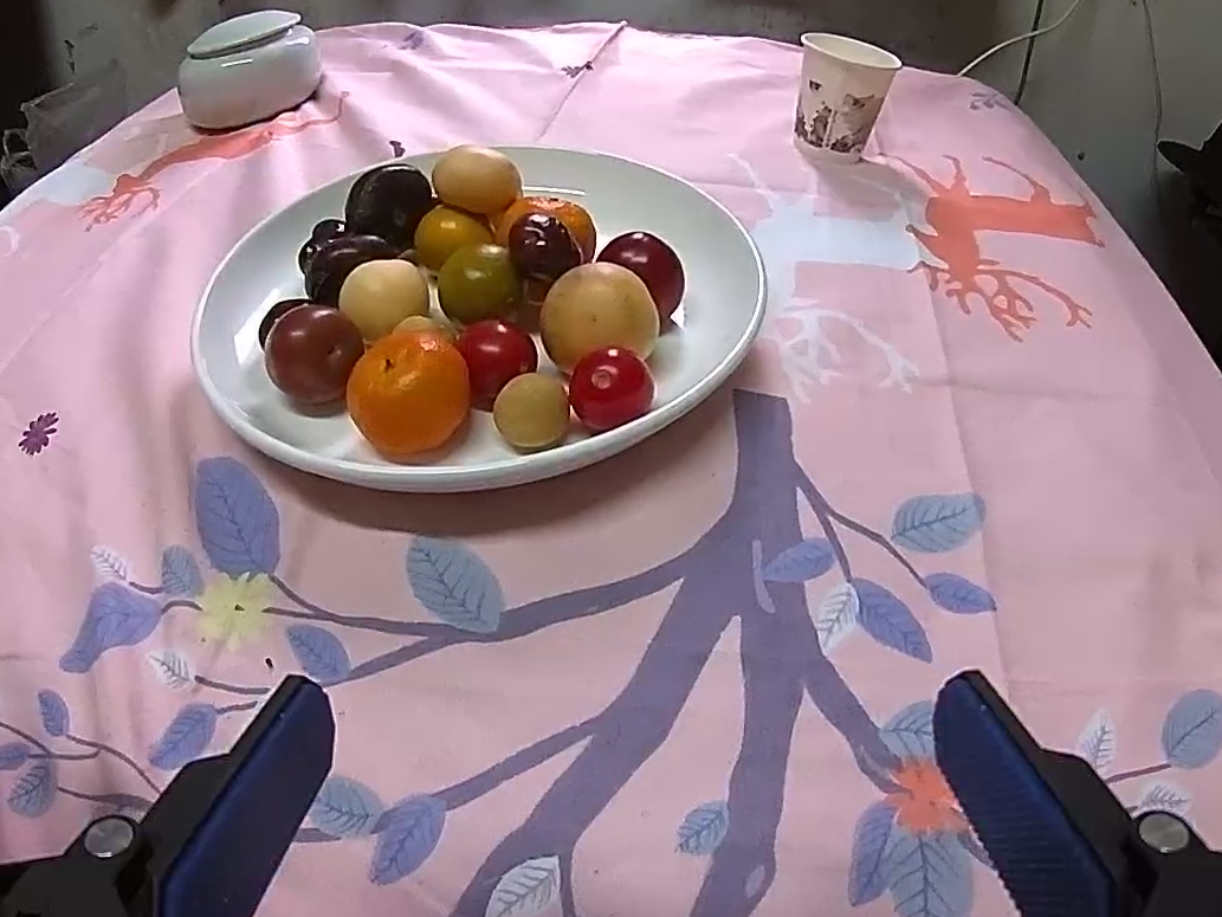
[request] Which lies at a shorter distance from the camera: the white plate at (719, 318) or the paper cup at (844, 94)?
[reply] the white plate
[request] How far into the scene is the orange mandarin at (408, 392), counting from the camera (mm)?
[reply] 238 millimetres
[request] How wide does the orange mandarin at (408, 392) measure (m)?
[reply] 0.045 metres
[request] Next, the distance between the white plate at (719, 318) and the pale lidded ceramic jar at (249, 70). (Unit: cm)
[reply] 48.7 centimetres
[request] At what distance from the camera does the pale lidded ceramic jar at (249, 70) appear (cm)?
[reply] 48.1 centimetres
